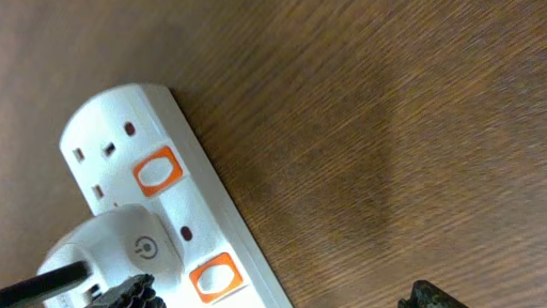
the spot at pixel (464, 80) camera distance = 11.8 centimeters
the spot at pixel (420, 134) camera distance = 12.7 centimeters
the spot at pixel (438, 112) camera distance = 12.3 centimeters
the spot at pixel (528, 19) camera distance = 10.8 centimeters
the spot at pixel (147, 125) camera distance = 16.0 centimeters
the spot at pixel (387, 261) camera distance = 13.7 centimeters
